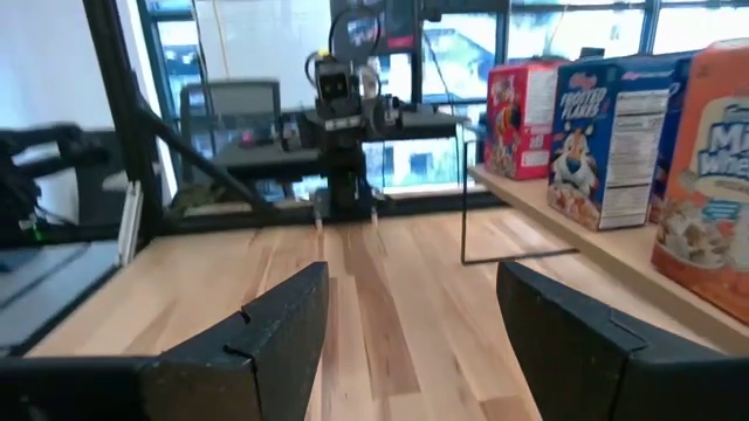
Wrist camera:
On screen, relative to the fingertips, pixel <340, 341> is lower.
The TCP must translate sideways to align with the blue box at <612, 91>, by 14.6 cm right.
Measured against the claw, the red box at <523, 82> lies right.
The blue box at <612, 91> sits 25.4 cm from the camera.
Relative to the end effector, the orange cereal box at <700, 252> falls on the right.
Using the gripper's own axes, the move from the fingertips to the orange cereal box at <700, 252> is 15.3 cm right, 3.2 cm down and 7.8 cm forward.
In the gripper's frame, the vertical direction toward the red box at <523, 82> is up.
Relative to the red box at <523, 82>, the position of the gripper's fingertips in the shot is lower.
